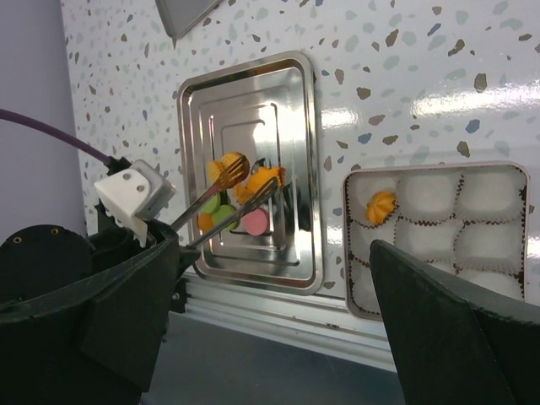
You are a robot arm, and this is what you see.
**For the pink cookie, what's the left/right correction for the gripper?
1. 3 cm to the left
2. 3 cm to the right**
1

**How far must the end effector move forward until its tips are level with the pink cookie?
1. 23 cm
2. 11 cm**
1

